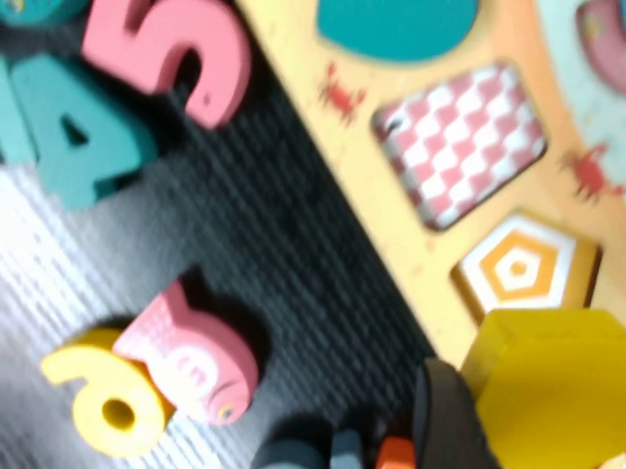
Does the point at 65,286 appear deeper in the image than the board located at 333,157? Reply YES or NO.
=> YES
